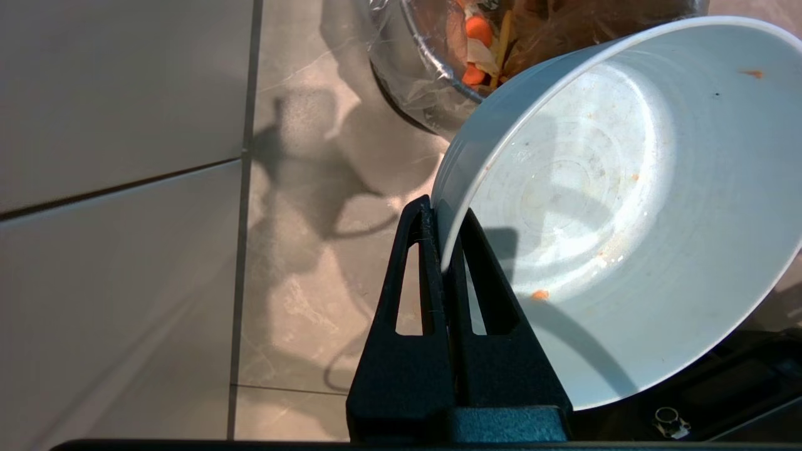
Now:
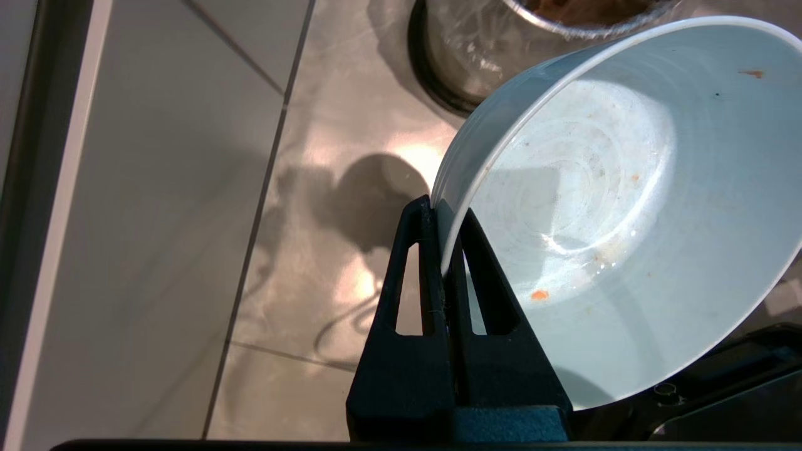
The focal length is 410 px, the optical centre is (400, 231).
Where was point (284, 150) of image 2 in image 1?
[257, 196]
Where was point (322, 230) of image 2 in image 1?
[310, 270]
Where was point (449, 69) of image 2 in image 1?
hidden
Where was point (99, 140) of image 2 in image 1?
[18, 415]
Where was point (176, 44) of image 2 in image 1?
[87, 251]
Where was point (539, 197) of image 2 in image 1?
moved
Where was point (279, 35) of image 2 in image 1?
[220, 116]
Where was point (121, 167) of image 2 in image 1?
[56, 408]
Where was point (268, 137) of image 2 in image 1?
[233, 210]
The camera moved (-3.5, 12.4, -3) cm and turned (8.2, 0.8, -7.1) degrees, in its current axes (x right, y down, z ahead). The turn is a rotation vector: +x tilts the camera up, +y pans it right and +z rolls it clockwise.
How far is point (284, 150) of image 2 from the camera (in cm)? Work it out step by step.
Match in image 1: (257, 196)
Lens distortion: small
With the camera's turn undone = (257, 196) rotated by (-8.2, -0.8, 7.1) degrees = (253, 237)
Parallax in y = 237 - 150 = 87 px
Pixels from centre = 237 - 231 = 6 px
Depth = (focal length × move down - pixels from centre × move ahead) / parallax = (410 × 12.4 - 6 × (-3)) / 87 = (5084 - (-18)) / 87 = 5102 / 87 = 58.6 cm
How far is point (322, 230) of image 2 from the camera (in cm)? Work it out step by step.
Match in image 1: (310, 270)
Lens distortion: small
With the camera's turn undone = (310, 270) rotated by (-8.2, -0.8, 7.1) degrees = (294, 318)
Parallax in y = 318 - 230 = 88 px
Pixels from centre = 318 - 231 = 87 px
Depth = (focal length × move down - pixels from centre × move ahead) / parallax = (410 × 12.4 - 87 × (-3)) / 88 = (5084 - (-261)) / 88 = 5345 / 88 = 60.7 cm
